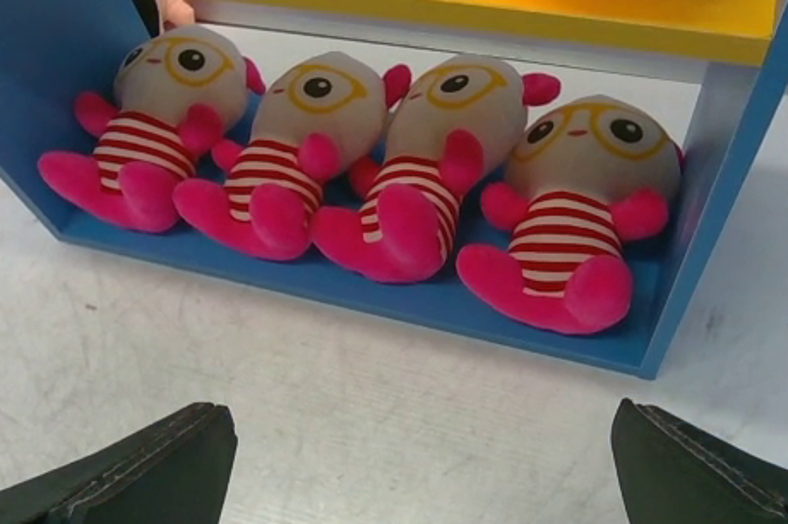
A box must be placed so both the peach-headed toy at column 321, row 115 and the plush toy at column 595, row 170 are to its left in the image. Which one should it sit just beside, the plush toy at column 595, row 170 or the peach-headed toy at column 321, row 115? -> the plush toy
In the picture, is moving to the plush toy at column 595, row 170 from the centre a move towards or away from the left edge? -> away from
